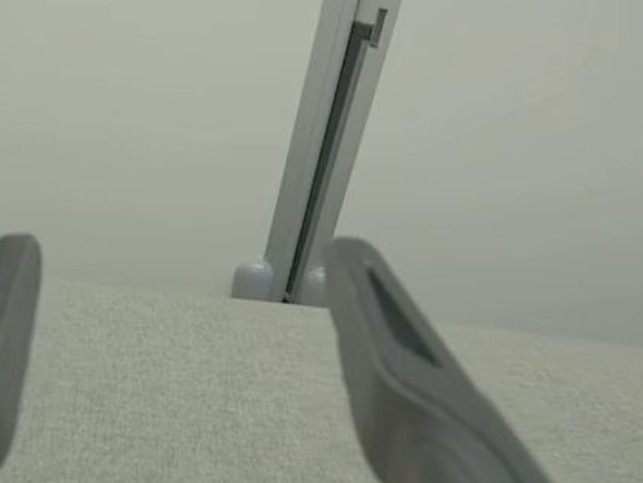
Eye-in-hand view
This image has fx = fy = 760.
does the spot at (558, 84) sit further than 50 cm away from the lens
Yes.

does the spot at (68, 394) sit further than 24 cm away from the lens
Yes.

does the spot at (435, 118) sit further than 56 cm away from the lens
Yes.

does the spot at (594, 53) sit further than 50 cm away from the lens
Yes.

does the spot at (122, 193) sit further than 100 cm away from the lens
No.

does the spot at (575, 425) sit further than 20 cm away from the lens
Yes.

